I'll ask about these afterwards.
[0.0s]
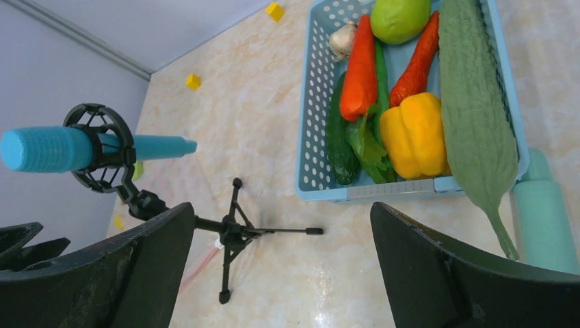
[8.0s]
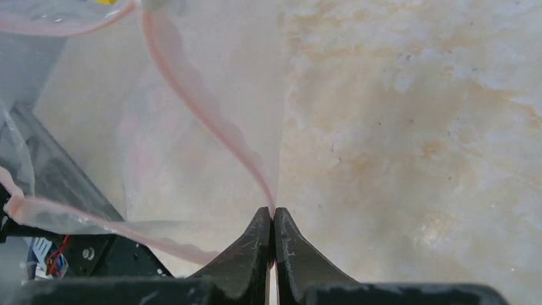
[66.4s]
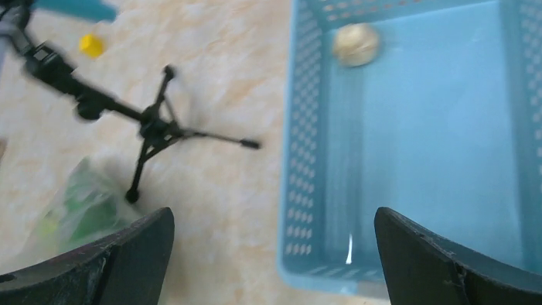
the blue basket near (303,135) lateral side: Right
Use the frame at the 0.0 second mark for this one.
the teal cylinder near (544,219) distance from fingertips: 23 cm
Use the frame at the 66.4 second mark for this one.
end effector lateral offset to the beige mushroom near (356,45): 8 cm to the right
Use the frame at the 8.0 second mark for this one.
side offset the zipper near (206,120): 7 cm to the left
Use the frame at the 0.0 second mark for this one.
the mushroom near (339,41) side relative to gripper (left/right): Right
